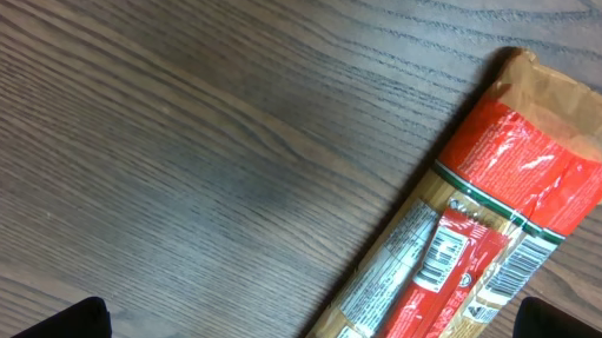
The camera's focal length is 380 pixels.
Taking 0.12 m as the threshold, is the pasta pack seen at [457, 264] beyond it from the camera? (yes/no)

Yes.

From the pasta pack seen at [457, 264], how far is the spot at pixel [377, 4]? Use meters.

About 0.136 m.

How far from the camera would you say the spot at pixel [542, 75] is? Use meters.

About 0.186 m.

In three-dimensional space, how far apart are the spot at pixel [375, 60] and the spot at pixel [396, 120]? Use meters.

About 0.034 m.

Between the spot at pixel [277, 203] and the spot at pixel [12, 306], how far is it? Use meters.

About 0.196 m.

